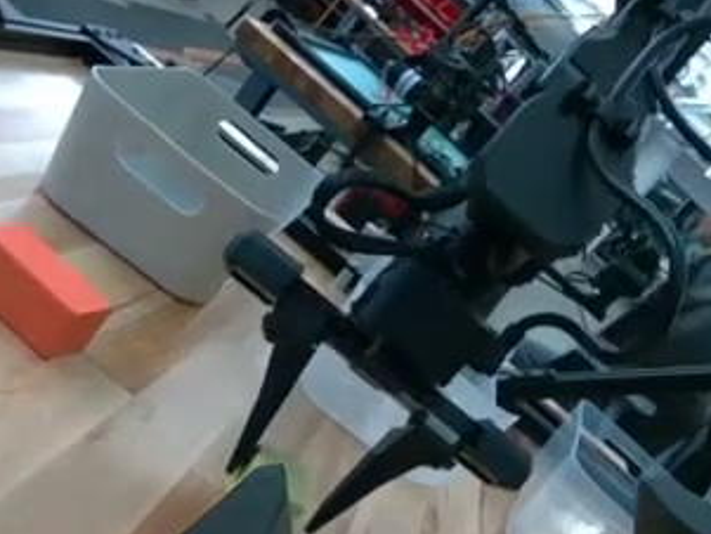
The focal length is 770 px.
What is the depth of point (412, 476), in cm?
53.2
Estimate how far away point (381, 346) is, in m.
0.37
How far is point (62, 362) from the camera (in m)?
0.36
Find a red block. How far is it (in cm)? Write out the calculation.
Position in the image: (31, 287)
Opposite edges: (1, 321), (58, 257)
Size in the image = √((58 - 1)² + (321 - 257)²) = 86 px
Physical size ≈ 3.9 cm
Depth = focal length × physical size / size in the image = 770 × 3.9 / 86 = 34.9 cm
